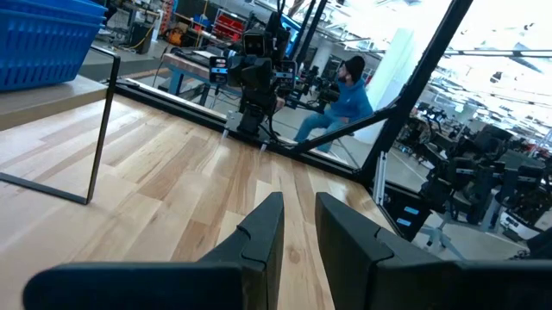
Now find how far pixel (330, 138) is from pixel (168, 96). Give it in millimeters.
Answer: 476
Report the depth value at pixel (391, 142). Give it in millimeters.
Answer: 774
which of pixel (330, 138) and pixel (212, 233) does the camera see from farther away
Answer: pixel (330, 138)
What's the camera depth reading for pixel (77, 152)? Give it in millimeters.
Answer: 413
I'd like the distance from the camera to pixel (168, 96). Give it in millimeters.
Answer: 798
